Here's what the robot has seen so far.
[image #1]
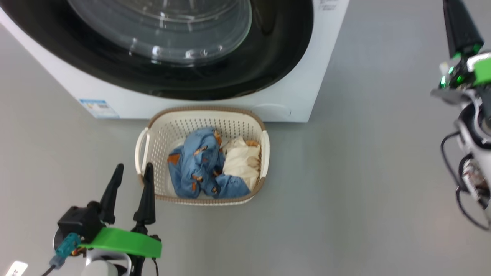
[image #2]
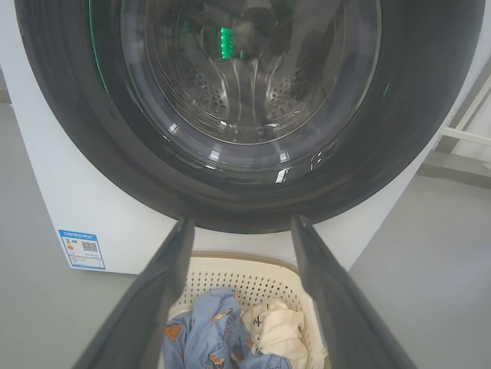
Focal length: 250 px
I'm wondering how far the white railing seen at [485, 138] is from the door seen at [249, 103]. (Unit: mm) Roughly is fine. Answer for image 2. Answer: roughly 1629 mm
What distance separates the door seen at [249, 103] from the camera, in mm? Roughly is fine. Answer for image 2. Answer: roughly 381 mm
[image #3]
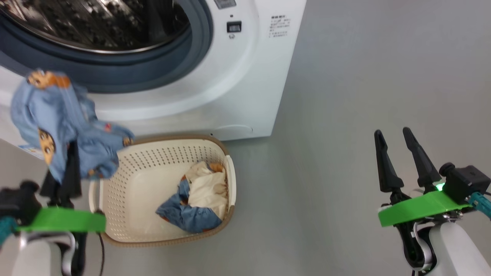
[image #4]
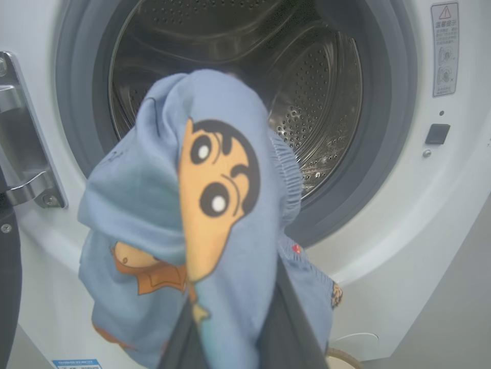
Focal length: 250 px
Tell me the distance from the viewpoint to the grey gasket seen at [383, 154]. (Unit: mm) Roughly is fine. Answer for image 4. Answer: roughly 268 mm
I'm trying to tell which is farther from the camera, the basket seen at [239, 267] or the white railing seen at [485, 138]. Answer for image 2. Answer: the white railing
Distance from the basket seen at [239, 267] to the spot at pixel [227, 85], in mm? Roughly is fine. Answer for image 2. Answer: roughly 332 mm
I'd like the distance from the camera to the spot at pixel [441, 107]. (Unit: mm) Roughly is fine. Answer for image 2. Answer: roughly 292 mm
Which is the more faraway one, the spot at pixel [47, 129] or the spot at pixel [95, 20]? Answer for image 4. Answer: the spot at pixel [47, 129]
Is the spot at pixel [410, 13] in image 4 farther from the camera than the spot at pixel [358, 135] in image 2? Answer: no
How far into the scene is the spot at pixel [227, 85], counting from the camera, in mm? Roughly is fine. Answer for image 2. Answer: roughly 366 mm
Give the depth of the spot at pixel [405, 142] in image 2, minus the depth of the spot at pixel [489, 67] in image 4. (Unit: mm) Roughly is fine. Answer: 95 mm
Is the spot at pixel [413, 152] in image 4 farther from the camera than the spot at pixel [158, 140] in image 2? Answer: no
